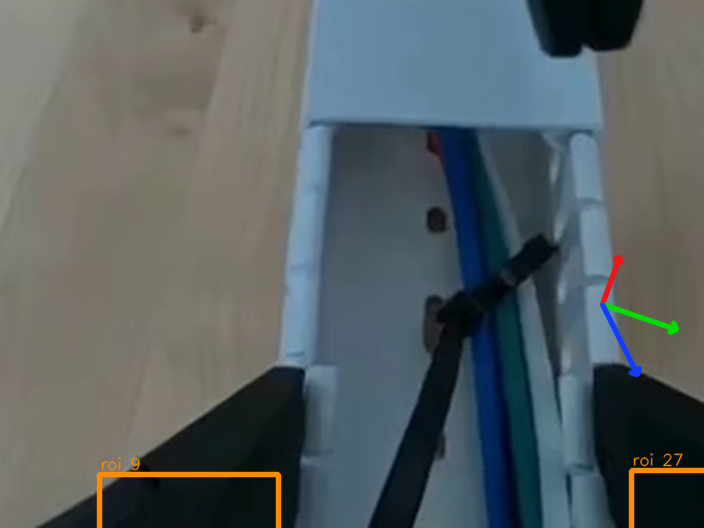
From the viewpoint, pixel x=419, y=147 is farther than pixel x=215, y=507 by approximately 107 mm.
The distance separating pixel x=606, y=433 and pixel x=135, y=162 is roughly 133 mm.
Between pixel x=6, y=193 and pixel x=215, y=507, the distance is 146 mm.
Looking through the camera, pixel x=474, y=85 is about 134 mm away.
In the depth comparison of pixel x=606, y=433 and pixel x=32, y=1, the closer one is pixel x=606, y=433.
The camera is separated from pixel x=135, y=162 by 190 mm.
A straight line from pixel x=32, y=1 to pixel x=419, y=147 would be 121 mm long.
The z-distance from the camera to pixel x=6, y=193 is 189 mm.
